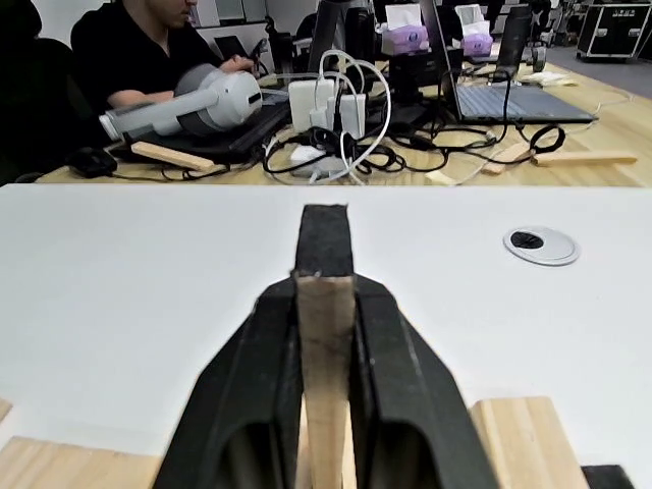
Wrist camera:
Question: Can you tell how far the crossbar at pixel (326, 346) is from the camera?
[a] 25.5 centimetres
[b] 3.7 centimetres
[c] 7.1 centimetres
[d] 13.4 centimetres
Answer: [c] 7.1 centimetres

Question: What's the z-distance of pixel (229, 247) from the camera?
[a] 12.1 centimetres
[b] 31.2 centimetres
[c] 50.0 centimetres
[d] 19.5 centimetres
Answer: [b] 31.2 centimetres

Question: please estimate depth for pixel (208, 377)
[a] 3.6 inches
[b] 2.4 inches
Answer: [b] 2.4 inches

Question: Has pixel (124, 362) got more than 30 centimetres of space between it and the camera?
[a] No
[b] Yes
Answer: [a] No

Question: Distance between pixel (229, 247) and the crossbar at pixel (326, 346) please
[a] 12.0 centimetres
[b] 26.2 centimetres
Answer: [b] 26.2 centimetres

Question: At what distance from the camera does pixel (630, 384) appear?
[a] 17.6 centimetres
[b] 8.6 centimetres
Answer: [a] 17.6 centimetres

